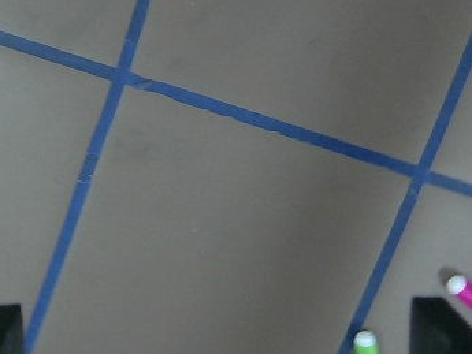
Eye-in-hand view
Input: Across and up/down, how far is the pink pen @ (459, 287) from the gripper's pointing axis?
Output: Go 210 mm to the right and 130 mm down.
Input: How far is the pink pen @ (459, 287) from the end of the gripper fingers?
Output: That's about 396 mm.
